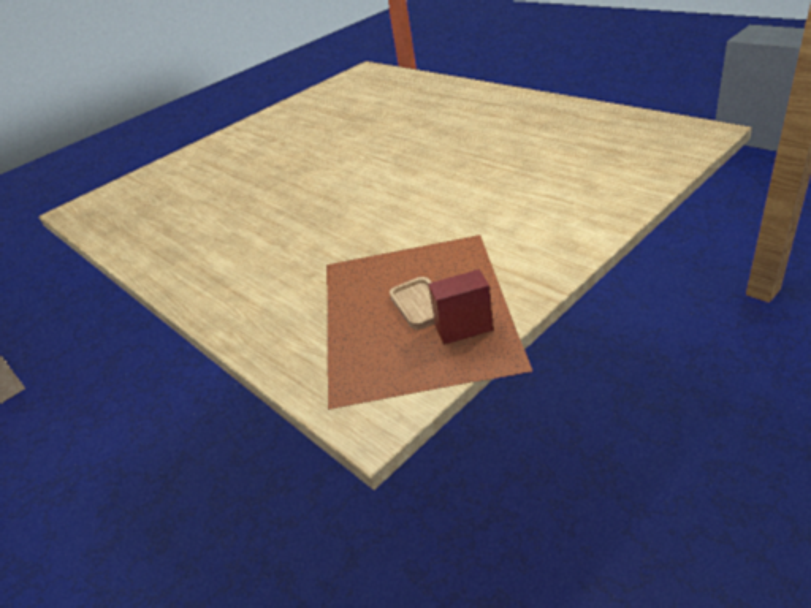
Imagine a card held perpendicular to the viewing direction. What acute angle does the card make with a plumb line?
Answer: 38 deg.
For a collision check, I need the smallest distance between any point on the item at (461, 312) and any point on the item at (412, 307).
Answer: 0.9 centimeters.
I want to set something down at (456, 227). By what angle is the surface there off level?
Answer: 0 deg.
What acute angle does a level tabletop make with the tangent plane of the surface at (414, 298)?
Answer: 0 deg.
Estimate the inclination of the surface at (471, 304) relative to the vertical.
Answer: 0 deg.
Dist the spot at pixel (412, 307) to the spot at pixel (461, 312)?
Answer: 13.2 centimeters.
